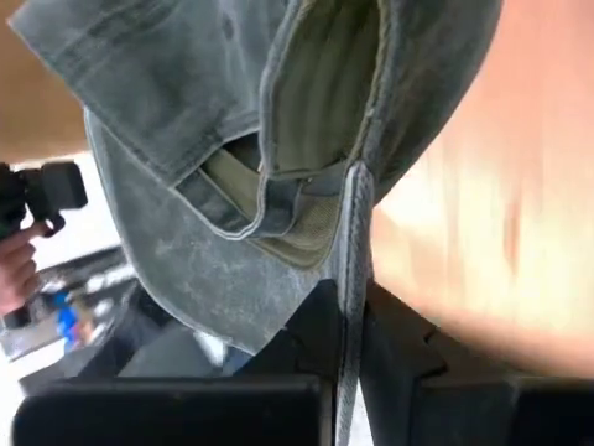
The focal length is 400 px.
depth of the grey-green hat at (217, 138) = 177 mm.
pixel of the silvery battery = Not in view.
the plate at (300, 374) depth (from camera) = No plate in view.
